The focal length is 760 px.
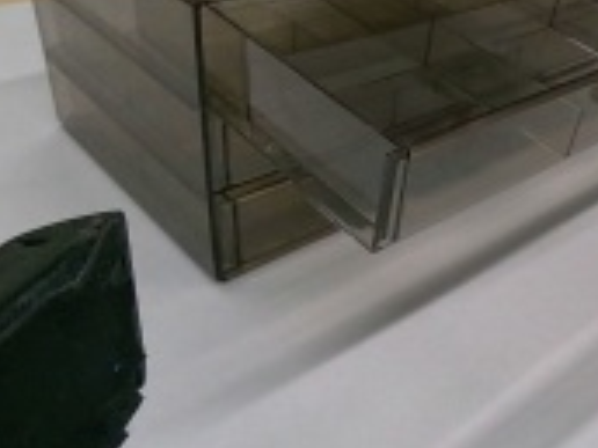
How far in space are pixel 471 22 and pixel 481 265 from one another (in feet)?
0.300

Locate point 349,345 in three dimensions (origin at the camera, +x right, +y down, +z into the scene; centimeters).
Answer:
(1.7, 4.1, 25.3)

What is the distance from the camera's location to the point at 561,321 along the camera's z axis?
0.261 metres

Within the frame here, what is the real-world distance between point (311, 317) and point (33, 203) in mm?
122

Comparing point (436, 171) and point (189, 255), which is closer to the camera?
point (436, 171)

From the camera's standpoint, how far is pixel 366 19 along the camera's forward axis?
26.3 cm

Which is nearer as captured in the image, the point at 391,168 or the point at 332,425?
the point at 391,168

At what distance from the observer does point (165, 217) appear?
296mm

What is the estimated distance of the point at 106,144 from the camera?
0.319m

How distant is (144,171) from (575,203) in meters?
0.179

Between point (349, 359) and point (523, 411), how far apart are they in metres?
0.059

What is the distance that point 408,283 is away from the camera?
278mm

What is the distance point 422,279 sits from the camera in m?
0.279

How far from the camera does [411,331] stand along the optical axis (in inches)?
10.15

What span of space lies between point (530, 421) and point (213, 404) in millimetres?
97

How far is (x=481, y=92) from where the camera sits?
274 mm

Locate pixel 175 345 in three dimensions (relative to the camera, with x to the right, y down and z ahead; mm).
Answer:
(-38, 39, 255)

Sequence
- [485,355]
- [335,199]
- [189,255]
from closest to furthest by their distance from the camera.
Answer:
[335,199], [485,355], [189,255]

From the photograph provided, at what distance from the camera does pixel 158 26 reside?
24.3 centimetres

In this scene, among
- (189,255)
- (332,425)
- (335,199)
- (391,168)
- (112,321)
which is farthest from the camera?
(189,255)

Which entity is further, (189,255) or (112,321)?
(189,255)

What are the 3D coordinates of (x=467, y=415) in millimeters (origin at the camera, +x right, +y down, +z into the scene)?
(52, 60, 229)
